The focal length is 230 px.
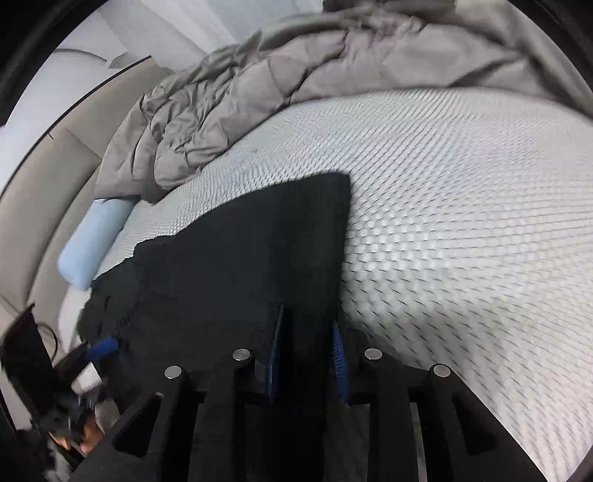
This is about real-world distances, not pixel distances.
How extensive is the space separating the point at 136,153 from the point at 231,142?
404mm

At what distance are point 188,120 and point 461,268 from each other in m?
0.688

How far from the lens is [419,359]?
0.121 m

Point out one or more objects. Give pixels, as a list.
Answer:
- beige headboard (44, 192)
- pants (237, 267)
- light blue pillow (92, 241)

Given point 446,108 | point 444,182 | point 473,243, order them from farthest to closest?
point 446,108
point 444,182
point 473,243

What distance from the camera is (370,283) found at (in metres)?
0.163

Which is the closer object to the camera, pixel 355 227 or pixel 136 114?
pixel 355 227

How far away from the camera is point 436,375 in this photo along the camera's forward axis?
0.063 metres

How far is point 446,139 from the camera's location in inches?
8.10

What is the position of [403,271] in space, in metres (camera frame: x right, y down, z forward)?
(0.071, 0.012, 0.157)

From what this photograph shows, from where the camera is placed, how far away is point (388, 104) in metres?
0.295

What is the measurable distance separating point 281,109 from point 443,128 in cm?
36.7

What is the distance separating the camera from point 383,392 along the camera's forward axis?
0.060m

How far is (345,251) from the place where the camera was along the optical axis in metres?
0.185

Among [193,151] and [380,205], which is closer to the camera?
[380,205]

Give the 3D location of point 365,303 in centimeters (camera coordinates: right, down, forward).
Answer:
(4.2, 3.5, 15.7)

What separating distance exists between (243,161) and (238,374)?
405mm

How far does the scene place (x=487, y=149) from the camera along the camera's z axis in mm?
173
